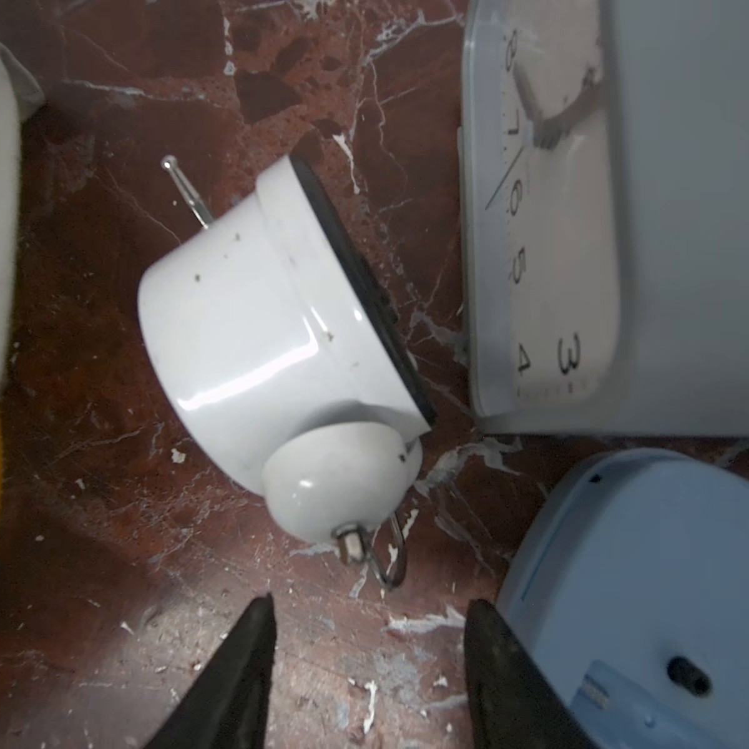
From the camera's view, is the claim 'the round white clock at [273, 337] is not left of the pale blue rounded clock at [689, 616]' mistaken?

Yes.

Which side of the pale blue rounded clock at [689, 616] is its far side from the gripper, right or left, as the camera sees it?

Right.

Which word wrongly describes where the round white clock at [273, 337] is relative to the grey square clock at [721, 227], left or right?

Right.

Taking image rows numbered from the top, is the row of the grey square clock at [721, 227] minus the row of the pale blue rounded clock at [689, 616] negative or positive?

Negative.

